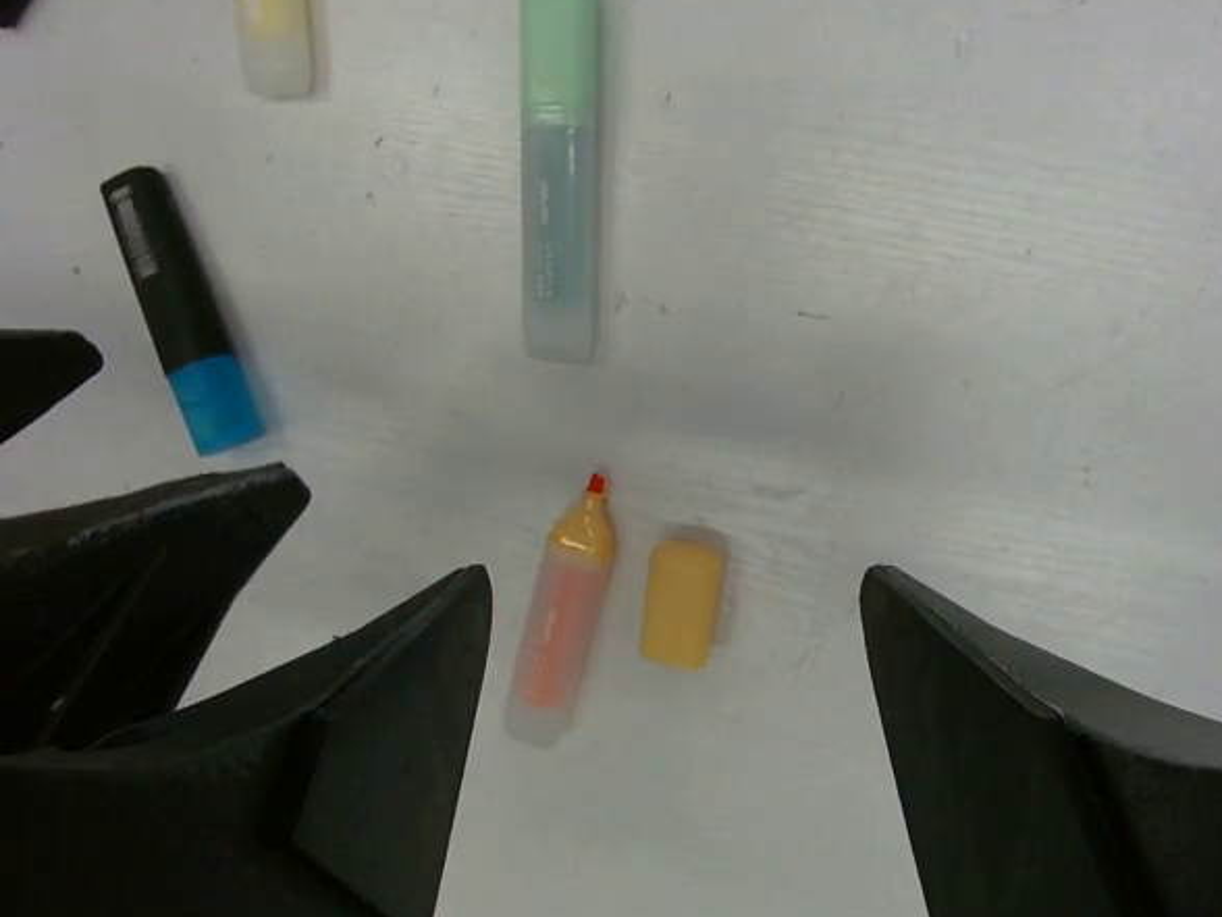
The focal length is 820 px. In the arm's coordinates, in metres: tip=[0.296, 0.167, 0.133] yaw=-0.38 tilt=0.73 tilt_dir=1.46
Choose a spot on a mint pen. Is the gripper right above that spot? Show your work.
Mint pen: pixel (562, 15)
Going straight down, the gripper lands at: (764, 444)
Offset right in the picture ≈ -0.062 m
Offset up in the picture ≈ 0.130 m
Picture right, in the arm's axes = (cos(yaw), sin(yaw)) = (cos(-0.38), sin(-0.38)) = (0.929, -0.371)
Picture up, in the arm's axes = (-sin(yaw), cos(yaw)) = (0.371, 0.929)
Move = offset right * picture right + offset up * picture up = -0.062 * (0.929, -0.371) + 0.130 * (0.371, 0.929) = (-0.009, 0.144) m
New position = tip + move = (0.296, 0.167) + (-0.009, 0.144) = (0.287, 0.311) m
Distance to move = sqrt((-0.009)^2 + 0.144^2) = 0.144 m
Lined up (within 0.02 m)? 0.144 >= 0.02, so no
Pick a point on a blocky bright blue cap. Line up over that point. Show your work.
Blocky bright blue cap: pixel (215, 398)
Going straight down, the gripper lands at: (764, 444)
Offset right in the picture ≈ -0.197 m
Offset up in the picture ≈ 0.011 m
Picture right, in the arm's axes = (cos(yaw), sin(yaw)) = (cos(-0.38), sin(-0.38)) = (0.929, -0.371)
Picture up, in the arm's axes = (-sin(yaw), cos(yaw)) = (0.371, 0.929)
Move = offset right * picture right + offset up * picture up = -0.197 * (0.929, -0.371) + 0.011 * (0.371, 0.929) = (-0.179, 0.083) m
New position = tip + move = (0.296, 0.167) + (-0.179, 0.083) = (0.117, 0.250) m
Distance to move = sqrt((-0.179)^2 + 0.083^2) = 0.197 m
Lined up to begin with (within 0.02 m)? 0.197 >= 0.02, so no
